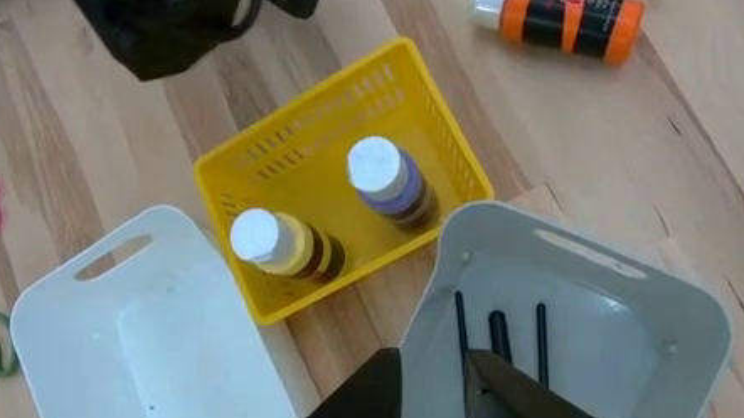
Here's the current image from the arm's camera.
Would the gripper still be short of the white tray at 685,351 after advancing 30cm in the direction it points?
No.
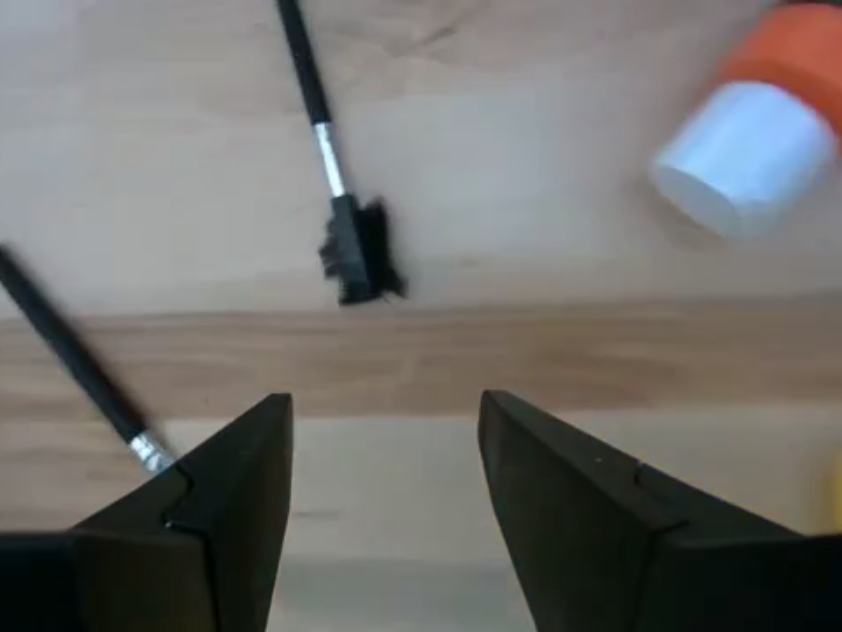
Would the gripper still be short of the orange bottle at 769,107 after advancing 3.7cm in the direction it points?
No.
